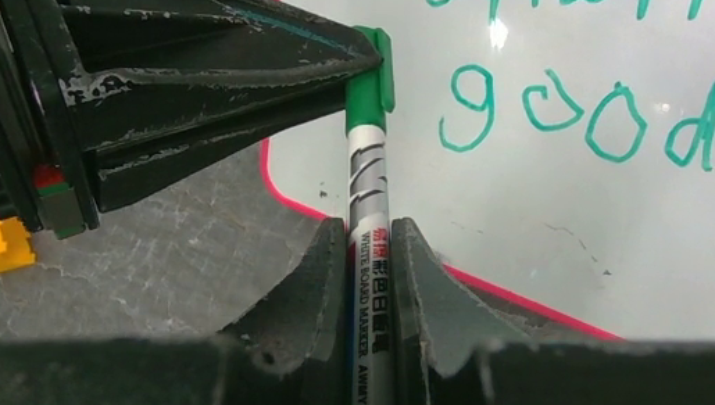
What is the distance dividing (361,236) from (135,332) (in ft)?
1.147

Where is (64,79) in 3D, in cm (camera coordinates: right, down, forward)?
(-5.7, -2.4, 11.8)

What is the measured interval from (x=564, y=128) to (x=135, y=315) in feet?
1.047

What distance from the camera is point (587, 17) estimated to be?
0.277 metres

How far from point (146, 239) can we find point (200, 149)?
326 mm

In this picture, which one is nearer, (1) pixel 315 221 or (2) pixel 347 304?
(2) pixel 347 304

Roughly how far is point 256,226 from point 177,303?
76 mm

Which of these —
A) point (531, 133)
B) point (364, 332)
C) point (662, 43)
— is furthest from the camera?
point (531, 133)

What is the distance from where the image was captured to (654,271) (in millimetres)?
301

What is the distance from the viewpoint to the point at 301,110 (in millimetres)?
167

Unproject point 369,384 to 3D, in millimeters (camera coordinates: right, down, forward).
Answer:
(2, 29, 99)

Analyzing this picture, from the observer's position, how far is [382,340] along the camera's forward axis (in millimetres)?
105

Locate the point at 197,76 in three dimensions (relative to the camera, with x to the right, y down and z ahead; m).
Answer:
(-0.036, -0.029, 0.135)

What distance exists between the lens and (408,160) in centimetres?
35.6

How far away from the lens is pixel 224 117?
0.151 meters

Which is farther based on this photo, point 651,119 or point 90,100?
point 651,119

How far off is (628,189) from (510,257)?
0.254 ft

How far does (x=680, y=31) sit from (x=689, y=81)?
0.076 ft

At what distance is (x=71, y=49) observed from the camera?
4.78 inches

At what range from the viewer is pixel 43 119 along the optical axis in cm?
12.4

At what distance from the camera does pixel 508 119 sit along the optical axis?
315 millimetres

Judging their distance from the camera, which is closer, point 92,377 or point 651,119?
point 92,377

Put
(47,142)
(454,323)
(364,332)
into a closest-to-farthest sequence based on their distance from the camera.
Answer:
1. (454,323)
2. (364,332)
3. (47,142)
